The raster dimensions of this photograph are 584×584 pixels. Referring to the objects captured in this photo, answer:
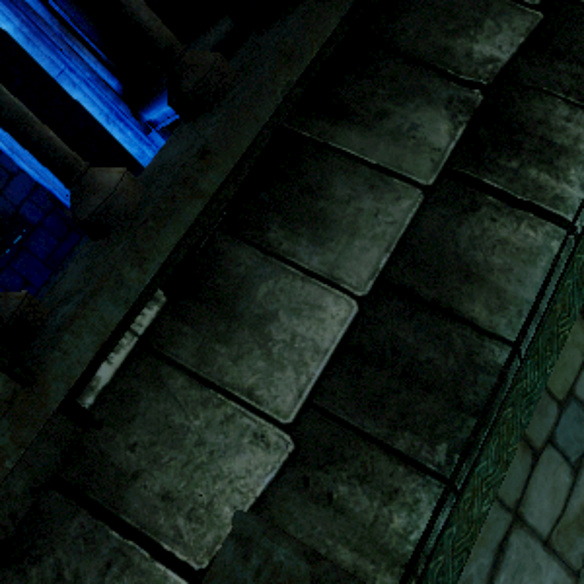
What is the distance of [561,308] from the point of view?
281cm

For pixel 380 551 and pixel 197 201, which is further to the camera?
pixel 197 201

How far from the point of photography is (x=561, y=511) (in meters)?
3.15

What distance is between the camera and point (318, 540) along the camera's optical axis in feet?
7.24

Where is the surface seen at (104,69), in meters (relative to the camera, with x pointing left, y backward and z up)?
(1.68, -5.42, 1.97)

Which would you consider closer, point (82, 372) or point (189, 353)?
point (82, 372)

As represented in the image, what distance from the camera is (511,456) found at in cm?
258

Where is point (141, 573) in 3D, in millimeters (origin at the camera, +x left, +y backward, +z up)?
(536, -2099, -989)

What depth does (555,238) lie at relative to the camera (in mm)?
2805

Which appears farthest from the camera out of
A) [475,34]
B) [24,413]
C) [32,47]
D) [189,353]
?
[32,47]

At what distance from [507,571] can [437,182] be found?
177 centimetres

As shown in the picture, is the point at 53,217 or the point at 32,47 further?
the point at 53,217

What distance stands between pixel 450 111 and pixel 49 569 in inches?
102

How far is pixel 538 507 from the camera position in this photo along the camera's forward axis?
9.99 ft

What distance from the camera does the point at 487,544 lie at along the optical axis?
2.81 meters

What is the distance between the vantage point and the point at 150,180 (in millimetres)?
2963

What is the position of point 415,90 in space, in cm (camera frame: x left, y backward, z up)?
(-56, -311, 95)

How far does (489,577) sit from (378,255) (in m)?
1.49

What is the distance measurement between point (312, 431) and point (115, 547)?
2.75 ft

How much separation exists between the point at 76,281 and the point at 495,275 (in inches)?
69.8

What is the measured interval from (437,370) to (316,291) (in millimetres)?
569

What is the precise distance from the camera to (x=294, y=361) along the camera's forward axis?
248cm

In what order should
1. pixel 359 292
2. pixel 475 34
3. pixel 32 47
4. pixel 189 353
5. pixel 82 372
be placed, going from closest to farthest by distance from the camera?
pixel 82 372
pixel 189 353
pixel 359 292
pixel 475 34
pixel 32 47
